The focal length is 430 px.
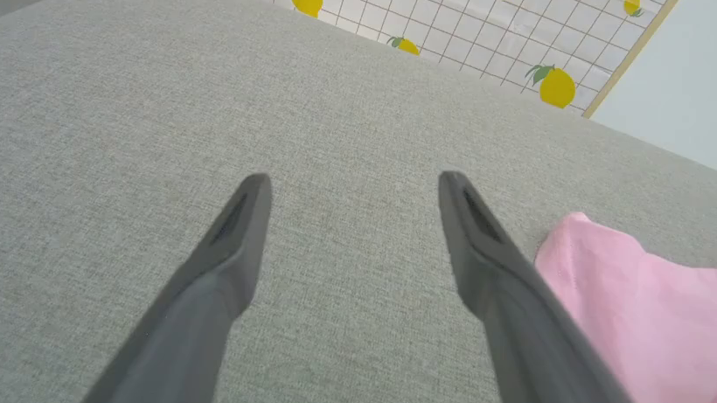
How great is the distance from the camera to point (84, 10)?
308 millimetres

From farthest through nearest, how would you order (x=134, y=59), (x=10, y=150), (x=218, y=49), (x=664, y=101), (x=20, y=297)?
(x=664, y=101), (x=218, y=49), (x=134, y=59), (x=10, y=150), (x=20, y=297)

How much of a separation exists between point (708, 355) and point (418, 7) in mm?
783

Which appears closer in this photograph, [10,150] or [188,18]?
[10,150]

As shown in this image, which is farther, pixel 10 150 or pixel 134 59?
pixel 134 59

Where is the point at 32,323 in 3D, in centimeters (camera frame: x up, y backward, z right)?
(-4.5, -15.5, -12.1)

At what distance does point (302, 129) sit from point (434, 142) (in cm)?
9.4

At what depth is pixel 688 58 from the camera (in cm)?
91.3

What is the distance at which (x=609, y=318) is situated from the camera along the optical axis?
0.719 feet

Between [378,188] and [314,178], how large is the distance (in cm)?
3.8

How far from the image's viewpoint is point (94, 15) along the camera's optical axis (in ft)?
1.00

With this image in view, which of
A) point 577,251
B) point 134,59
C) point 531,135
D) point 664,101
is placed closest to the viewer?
point 577,251

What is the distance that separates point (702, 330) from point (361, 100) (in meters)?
0.24

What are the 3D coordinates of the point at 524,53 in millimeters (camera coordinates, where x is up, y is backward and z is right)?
(309, -876, 344)

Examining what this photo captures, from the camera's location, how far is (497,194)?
28.1 centimetres

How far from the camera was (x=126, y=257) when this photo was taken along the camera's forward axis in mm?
180

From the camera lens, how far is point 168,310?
71 mm

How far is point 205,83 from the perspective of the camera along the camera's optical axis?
274 millimetres

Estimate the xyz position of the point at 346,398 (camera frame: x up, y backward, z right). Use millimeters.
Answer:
(-75, -173, -5)

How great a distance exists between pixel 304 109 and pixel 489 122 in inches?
6.22

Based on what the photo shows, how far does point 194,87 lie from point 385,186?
5.48 inches

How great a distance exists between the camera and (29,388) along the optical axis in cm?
14.3

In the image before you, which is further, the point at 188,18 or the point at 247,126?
the point at 188,18
